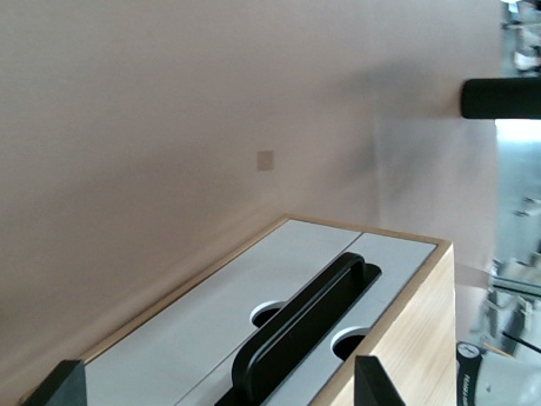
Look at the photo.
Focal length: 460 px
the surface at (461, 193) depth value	114.3 cm.
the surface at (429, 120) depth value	92.6 cm.
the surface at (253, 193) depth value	52.7 cm.
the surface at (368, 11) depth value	68.3 cm.
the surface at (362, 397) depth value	13.8 cm.
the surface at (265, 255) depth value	49.2 cm.
